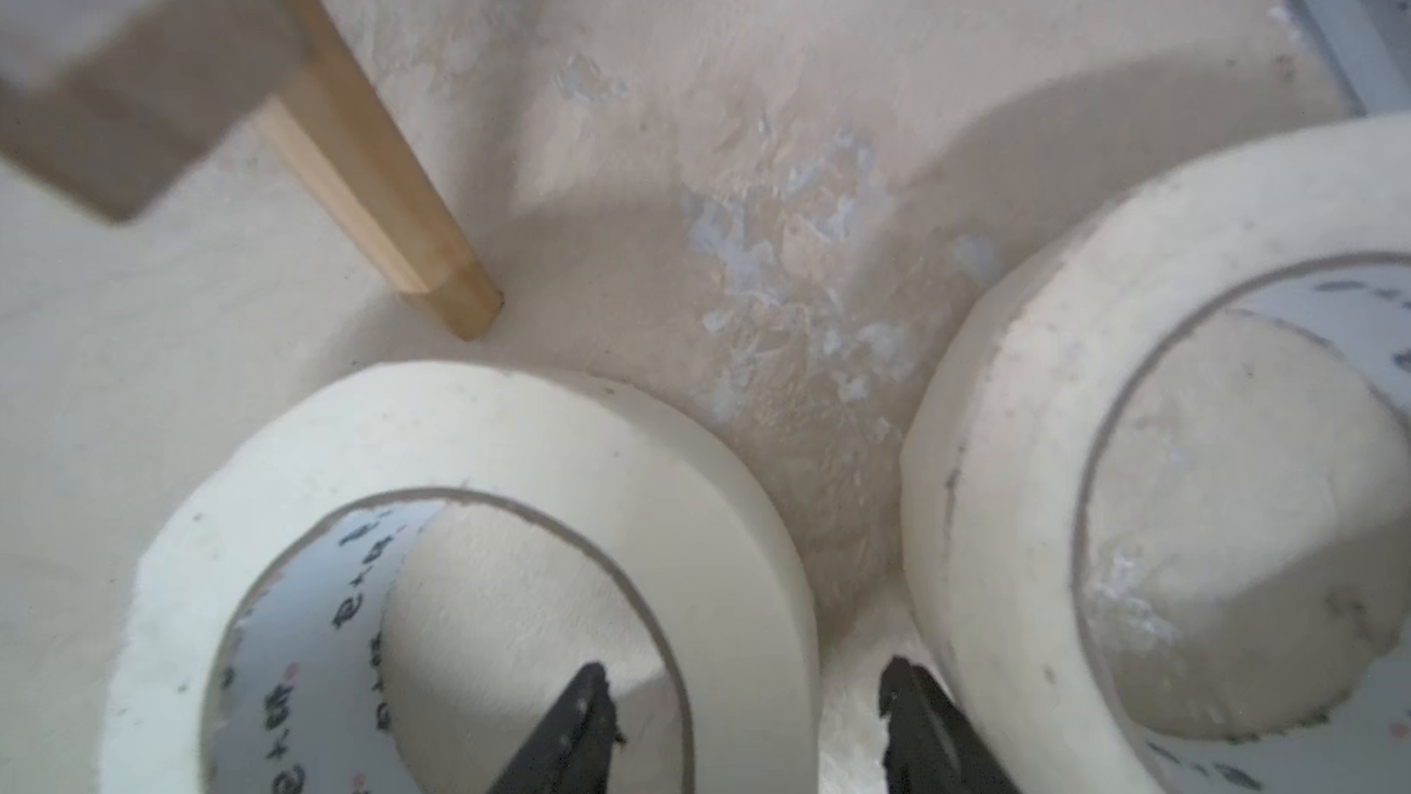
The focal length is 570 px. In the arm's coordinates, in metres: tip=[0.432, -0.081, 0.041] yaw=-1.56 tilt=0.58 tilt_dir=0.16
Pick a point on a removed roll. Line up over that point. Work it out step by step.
Removed roll: at (476, 441)
Going straight down, the gripper lands at: (756, 704)
Error right in the picture: about -0.043 m
Error up in the picture: about 0.040 m
Picture right, in the arm's axes = (cos(yaw), sin(yaw)) = (cos(-1.56), sin(-1.56)) = (0.011, -1.000)
Picture up, in the arm's axes = (-sin(yaw), cos(yaw)) = (1.000, 0.011)
Move = error right * picture right + error up * picture up = -0.043 * (0.011, -1.000) + 0.040 * (1.000, 0.011) = (0.040, 0.043) m
New position = tip + move = (0.432, -0.081) + (0.040, 0.043) = (0.472, -0.038) m
Distance to move = sqrt(0.040^2 + 0.043^2) = 0.059 m
Lined up already (within 0.02 m)? 0.059 >= 0.02, so no
